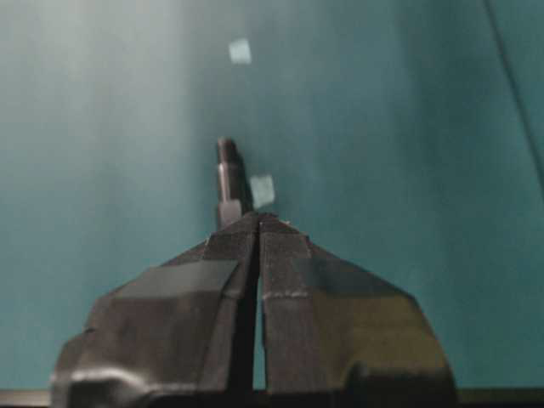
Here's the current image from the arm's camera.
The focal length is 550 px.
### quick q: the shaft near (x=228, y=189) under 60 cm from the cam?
yes

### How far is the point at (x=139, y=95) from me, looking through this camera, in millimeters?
322

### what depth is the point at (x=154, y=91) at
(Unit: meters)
0.322

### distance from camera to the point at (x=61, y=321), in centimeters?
29.0

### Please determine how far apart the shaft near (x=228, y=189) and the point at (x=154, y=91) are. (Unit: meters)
0.079

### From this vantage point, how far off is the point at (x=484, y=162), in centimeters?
29.9

